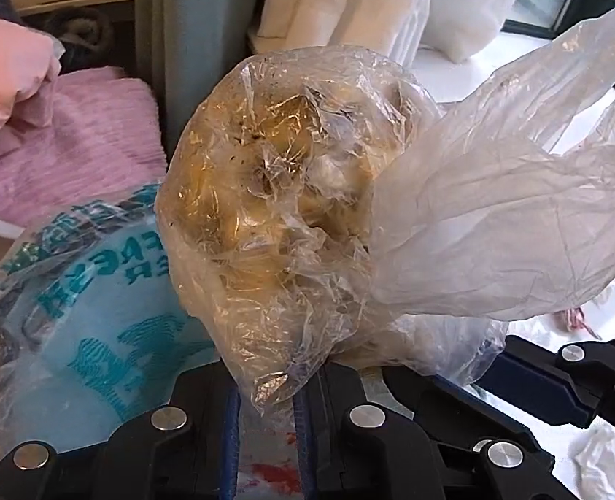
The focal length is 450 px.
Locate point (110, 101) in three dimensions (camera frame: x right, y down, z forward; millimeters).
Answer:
(-216, -162, 441)

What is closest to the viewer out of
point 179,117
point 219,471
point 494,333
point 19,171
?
point 219,471

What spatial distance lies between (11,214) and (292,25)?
388mm

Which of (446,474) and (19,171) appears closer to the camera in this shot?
(446,474)

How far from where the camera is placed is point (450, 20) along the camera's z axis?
575mm

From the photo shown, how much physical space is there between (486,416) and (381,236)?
4.8 centimetres

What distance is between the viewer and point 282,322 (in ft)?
0.303

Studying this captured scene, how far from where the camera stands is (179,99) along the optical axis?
0.535m

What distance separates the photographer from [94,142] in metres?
0.414

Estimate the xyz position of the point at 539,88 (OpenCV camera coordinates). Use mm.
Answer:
(48, -32, 79)

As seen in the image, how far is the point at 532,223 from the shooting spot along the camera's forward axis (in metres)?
0.080

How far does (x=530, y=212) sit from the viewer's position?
8.0 cm

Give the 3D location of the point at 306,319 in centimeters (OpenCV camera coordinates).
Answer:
(0.0, 1.4, 9.3)

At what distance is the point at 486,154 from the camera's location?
3.23 inches

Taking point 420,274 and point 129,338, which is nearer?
point 420,274

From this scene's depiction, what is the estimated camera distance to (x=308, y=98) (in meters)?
0.094

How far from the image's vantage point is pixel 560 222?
7.9cm

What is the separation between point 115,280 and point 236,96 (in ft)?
0.667

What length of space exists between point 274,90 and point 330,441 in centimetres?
7.3

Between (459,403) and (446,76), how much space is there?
593 mm

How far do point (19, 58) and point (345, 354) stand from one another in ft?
1.007

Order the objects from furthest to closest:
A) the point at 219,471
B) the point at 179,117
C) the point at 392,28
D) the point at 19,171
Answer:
the point at 179,117 → the point at 392,28 → the point at 19,171 → the point at 219,471
